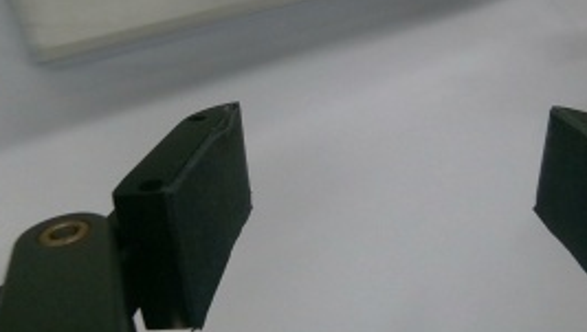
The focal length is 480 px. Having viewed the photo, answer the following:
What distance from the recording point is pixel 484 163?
29.9cm

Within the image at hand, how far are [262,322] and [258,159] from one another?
0.090 m

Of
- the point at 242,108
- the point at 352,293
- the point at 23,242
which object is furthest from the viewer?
the point at 242,108

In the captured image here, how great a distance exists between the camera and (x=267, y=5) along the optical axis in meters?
0.325

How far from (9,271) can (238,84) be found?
0.786 ft

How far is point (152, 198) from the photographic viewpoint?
0.251 feet

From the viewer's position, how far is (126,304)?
0.069m

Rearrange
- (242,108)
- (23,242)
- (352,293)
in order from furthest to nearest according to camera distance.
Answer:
(242,108)
(352,293)
(23,242)

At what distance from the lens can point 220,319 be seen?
0.771ft

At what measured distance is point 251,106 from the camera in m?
0.294

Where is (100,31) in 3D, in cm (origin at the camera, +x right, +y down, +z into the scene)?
(-10.9, -7.7, 28.7)

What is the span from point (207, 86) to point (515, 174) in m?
0.204

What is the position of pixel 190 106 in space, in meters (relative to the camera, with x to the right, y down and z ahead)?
(-0.059, -0.035, 0.288)

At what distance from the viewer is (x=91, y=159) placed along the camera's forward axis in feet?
0.869

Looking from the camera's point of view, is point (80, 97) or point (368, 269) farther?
point (80, 97)

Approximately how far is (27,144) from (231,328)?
0.141 meters

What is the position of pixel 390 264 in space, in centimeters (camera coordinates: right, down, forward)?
(5.3, 5.4, 25.8)

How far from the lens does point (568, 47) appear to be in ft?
1.202

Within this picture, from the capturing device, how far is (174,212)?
78 millimetres

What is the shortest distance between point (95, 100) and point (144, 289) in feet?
0.735

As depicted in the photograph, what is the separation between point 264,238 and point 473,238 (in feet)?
0.401

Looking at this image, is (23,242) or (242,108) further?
(242,108)

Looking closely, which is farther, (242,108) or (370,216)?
(242,108)
